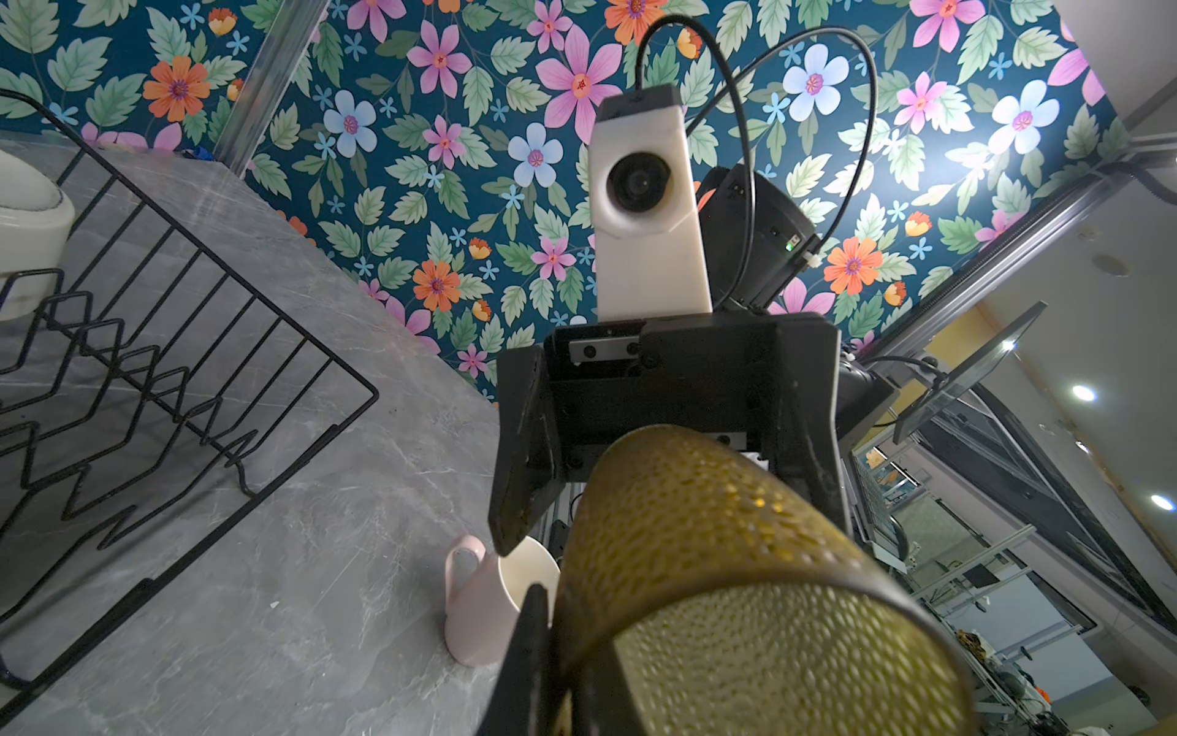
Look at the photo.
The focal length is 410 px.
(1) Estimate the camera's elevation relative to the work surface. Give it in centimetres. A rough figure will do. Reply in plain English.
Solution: The camera is at 35 centimeters.
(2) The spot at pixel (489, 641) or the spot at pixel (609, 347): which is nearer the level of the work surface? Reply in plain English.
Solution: The spot at pixel (489, 641) is lower.
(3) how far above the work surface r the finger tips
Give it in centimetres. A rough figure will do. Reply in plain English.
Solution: I'd estimate 29 centimeters.
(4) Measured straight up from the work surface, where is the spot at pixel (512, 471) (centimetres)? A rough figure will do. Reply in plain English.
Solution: Its height is 28 centimeters.
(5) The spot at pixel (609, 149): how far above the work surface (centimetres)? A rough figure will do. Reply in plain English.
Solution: It's 37 centimeters up.
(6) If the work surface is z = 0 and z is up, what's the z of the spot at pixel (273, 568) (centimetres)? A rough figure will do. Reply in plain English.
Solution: Its height is 0 centimeters.
